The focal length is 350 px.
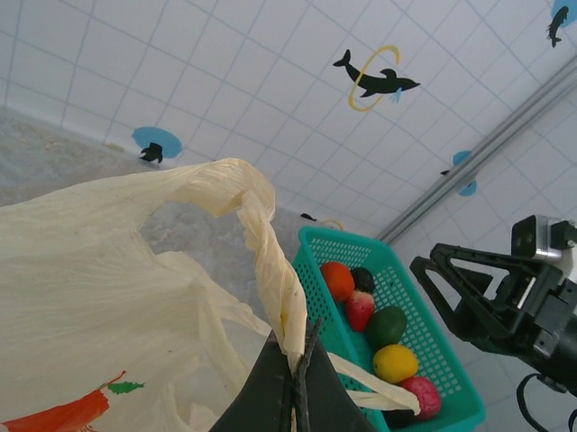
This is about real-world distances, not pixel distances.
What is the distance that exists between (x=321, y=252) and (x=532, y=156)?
495 mm

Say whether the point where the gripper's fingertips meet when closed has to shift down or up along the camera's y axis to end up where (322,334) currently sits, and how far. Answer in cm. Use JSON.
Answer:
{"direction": "down", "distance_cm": 13.9}

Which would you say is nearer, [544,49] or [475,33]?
[475,33]

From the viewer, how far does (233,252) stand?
62.1cm

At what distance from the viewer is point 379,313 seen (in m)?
0.656

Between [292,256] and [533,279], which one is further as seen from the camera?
[292,256]

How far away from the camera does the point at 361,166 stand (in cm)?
79.7

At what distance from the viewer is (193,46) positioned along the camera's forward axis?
1.824ft

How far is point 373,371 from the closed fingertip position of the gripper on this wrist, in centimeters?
58.8

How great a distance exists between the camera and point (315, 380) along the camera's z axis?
63mm

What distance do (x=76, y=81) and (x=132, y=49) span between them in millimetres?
108

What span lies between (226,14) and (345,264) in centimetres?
49.0

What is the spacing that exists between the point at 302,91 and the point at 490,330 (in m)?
0.512

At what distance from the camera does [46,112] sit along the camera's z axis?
22.98 inches

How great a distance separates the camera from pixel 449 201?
0.866m

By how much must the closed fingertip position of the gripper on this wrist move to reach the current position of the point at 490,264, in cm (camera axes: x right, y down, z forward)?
(15.8, 0.3, 17.9)

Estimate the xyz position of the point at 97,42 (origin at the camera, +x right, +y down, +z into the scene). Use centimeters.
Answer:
(-28.6, -26.4, 52.7)

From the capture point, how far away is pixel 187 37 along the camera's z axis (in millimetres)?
545

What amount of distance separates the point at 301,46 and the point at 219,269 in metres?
0.395

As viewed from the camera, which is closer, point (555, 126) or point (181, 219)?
point (181, 219)

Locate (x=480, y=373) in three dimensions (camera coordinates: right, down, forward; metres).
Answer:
(0.382, 0.308, 0.694)

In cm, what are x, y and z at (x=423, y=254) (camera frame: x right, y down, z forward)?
(34.1, 9.2, 88.4)

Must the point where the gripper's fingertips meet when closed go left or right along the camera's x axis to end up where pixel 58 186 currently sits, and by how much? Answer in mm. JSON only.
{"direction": "left", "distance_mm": 332}

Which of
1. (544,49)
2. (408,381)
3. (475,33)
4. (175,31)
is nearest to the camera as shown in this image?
(175,31)

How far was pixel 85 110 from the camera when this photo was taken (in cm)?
59.5

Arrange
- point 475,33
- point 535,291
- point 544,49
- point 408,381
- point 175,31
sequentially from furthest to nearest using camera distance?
point 544,49 → point 475,33 → point 408,381 → point 175,31 → point 535,291

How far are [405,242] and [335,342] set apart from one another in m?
0.525
